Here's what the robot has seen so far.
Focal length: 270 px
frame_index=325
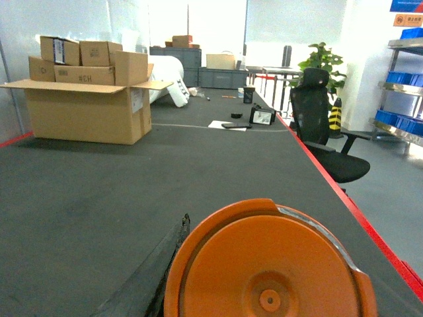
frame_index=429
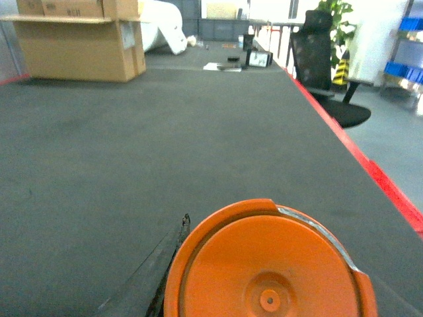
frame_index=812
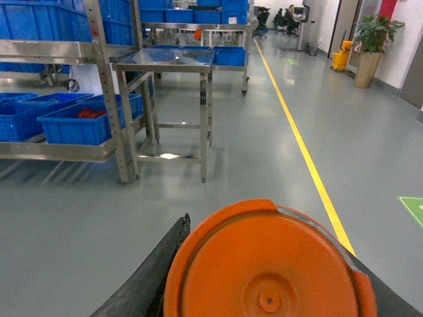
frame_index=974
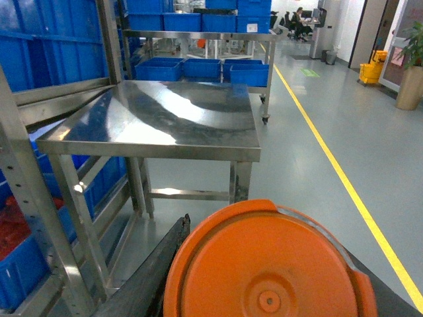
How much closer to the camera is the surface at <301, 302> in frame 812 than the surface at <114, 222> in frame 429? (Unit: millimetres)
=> 343 millimetres.
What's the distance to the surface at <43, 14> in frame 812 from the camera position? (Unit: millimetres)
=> Approximately 1193 millimetres.
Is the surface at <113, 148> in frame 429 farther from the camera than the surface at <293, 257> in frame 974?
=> Yes.
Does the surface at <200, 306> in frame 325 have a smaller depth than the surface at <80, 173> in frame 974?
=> Yes.
